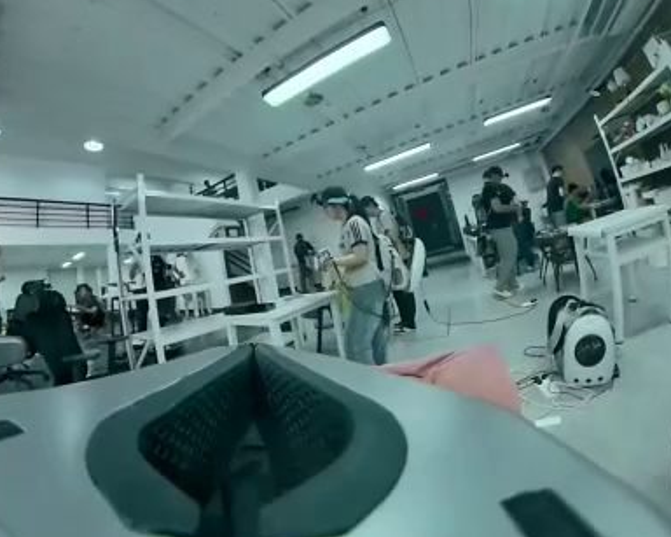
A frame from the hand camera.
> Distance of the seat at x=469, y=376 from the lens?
405 millimetres
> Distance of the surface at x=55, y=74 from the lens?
967 millimetres
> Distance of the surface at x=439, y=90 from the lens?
3214 millimetres
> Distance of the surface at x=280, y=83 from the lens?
1860 millimetres
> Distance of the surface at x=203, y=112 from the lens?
2069 millimetres
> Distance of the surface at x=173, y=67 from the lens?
1557 millimetres
